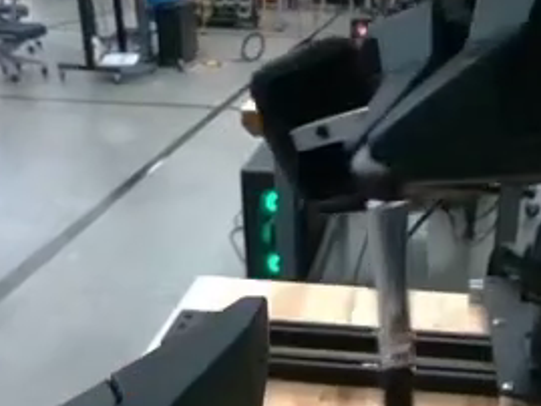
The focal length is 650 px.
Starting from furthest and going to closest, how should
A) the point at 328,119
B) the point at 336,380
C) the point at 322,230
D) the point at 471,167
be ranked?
the point at 322,230, the point at 336,380, the point at 328,119, the point at 471,167

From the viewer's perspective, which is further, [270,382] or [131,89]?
[131,89]

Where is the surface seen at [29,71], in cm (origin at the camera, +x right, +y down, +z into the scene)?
(-199.8, -110.6, 592.2)

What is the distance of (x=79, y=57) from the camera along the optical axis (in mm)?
6014

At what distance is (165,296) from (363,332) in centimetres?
189.0

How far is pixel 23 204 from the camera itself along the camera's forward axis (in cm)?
337.2

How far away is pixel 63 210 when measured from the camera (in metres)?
3.277

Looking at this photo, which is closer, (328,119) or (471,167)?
(471,167)

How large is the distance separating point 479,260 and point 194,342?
2.399 meters

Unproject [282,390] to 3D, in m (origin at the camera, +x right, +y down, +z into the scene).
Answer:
(0.013, 0.174, 0.601)

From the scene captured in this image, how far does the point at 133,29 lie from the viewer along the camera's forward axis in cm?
621.5

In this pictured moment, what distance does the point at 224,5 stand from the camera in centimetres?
620.4

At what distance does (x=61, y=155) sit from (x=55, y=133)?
0.441 m

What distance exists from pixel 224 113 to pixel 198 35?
1740 millimetres

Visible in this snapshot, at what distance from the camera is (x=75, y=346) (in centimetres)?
220.9

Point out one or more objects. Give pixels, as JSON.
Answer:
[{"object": "brush handle", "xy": [395, 388]}]

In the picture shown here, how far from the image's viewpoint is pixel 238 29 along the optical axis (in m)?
6.331

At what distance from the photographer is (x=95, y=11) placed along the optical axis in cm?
623.4
